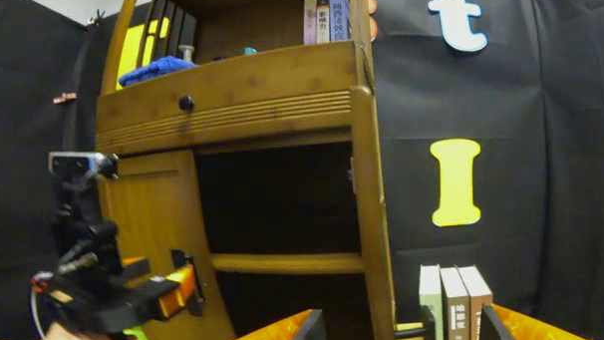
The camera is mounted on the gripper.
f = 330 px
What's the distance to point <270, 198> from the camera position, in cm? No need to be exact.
around 89 cm

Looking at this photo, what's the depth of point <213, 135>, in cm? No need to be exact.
around 50 cm

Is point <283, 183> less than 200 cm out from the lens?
yes

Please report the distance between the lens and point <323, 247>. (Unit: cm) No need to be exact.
around 60 cm

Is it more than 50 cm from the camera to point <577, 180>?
yes

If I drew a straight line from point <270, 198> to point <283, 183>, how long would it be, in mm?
around 61 mm

